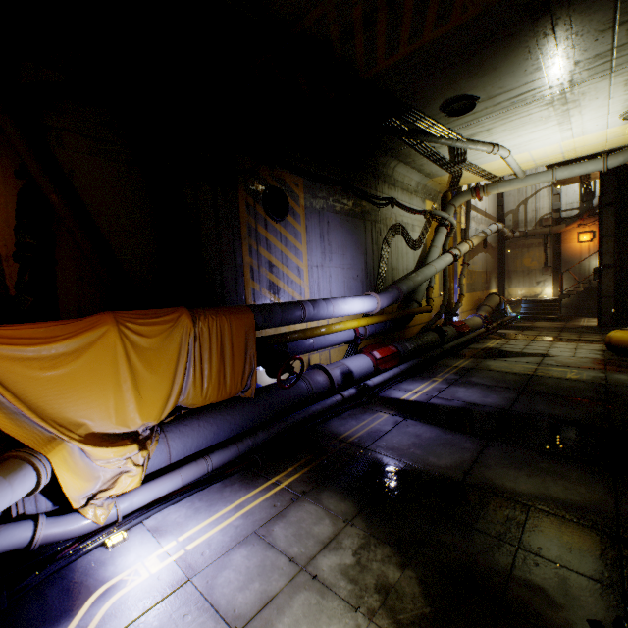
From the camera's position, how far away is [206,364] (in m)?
4.98

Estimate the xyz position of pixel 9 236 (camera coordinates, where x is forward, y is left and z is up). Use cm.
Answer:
(417, 405, 102)

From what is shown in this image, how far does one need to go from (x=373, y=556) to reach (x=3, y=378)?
4.07 meters

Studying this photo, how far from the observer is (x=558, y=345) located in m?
12.1

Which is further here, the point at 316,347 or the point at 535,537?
the point at 316,347

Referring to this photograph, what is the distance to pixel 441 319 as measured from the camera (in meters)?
15.7

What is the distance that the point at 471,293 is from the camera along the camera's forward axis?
19.5 meters

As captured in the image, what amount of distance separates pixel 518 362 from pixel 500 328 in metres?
7.98

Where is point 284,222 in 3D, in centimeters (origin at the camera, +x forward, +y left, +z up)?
(782, 75, 228)

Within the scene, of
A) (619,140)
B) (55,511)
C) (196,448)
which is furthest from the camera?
(619,140)

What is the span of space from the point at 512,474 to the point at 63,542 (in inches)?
219

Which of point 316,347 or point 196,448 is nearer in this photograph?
point 196,448

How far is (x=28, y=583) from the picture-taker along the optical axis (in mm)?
2938

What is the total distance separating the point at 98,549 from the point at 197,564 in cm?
119

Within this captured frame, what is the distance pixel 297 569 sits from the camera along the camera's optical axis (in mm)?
2990

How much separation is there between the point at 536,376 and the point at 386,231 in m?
6.58

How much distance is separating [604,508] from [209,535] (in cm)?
446

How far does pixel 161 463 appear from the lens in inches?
174

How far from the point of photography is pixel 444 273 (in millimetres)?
15773

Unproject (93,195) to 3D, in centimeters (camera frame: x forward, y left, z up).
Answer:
(487, 341, 183)

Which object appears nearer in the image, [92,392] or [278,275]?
[92,392]

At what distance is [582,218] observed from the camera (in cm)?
2067

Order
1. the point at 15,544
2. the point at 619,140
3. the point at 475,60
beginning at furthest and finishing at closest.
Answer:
the point at 619,140 > the point at 475,60 > the point at 15,544
